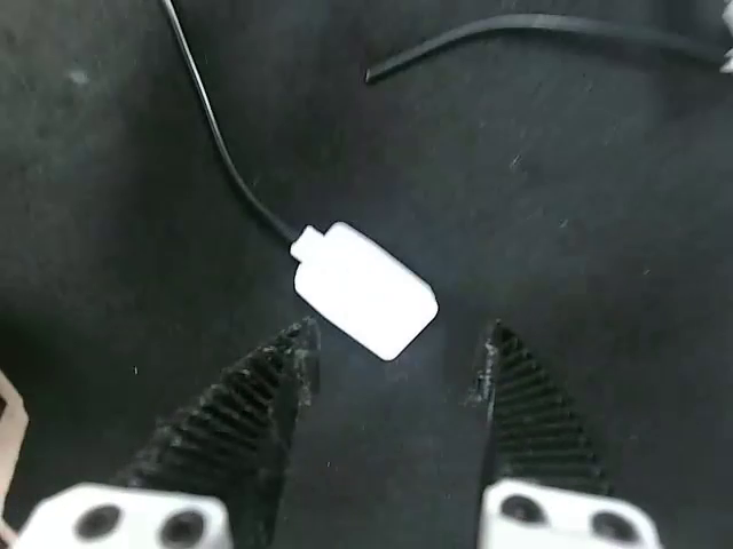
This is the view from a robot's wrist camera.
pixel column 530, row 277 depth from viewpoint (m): 0.219
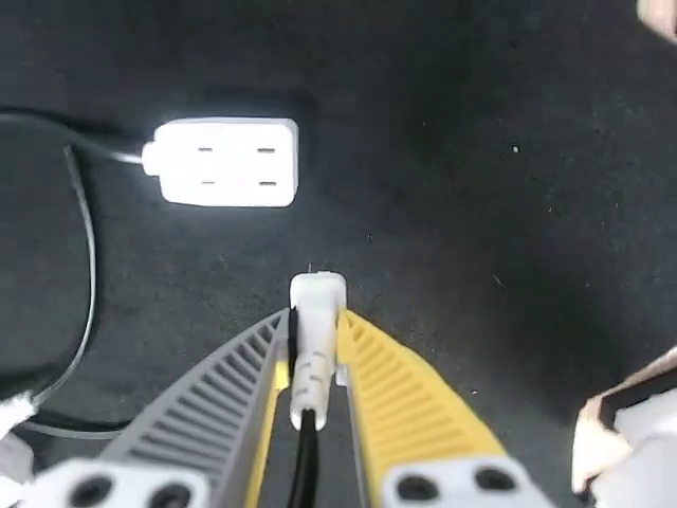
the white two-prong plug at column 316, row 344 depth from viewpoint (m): 0.121
